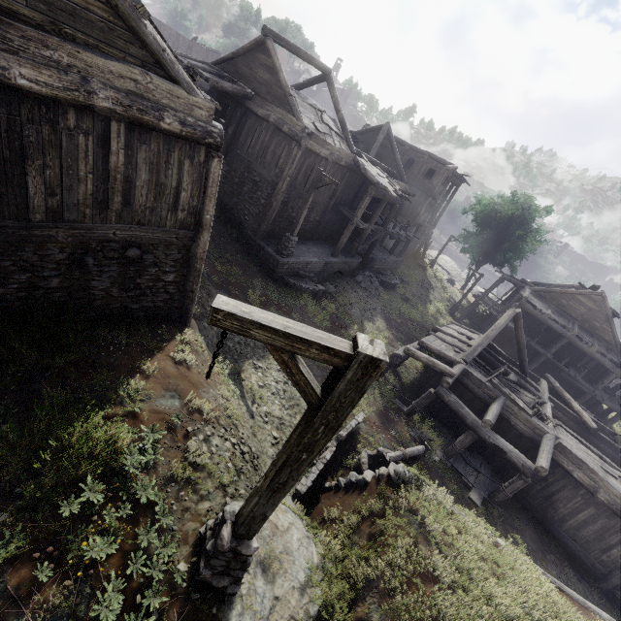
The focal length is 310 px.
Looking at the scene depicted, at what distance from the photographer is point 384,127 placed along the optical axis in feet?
84.7

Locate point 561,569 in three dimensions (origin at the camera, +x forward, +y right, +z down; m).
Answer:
(12.29, 9.93, 10.23)

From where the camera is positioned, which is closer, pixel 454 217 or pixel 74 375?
pixel 74 375

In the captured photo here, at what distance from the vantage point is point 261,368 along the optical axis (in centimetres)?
1202

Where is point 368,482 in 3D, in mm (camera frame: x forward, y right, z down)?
(8242, 1533, 4572)

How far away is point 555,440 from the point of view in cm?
1370

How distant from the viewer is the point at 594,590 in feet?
40.4

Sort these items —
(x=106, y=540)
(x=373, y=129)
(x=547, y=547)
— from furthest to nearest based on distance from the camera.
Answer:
(x=373, y=129) → (x=547, y=547) → (x=106, y=540)

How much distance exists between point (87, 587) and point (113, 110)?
23.5 feet

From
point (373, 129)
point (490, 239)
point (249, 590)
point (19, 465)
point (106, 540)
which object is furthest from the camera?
point (490, 239)

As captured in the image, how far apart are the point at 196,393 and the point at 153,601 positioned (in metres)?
4.01

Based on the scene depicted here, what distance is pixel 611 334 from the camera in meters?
26.4

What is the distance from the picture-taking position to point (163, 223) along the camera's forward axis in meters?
7.27

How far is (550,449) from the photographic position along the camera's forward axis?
1267 centimetres

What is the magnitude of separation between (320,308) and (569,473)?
13.1 metres

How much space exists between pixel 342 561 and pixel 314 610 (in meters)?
1.52

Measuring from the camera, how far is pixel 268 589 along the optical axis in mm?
5066

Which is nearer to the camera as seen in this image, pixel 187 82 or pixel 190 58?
pixel 187 82

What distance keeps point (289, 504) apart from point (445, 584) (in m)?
3.45

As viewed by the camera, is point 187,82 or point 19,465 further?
point 187,82

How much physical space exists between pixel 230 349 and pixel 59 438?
685 centimetres

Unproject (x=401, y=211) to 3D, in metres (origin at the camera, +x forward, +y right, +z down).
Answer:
(29.28, 8.56, -9.38)

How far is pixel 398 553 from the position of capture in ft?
19.9
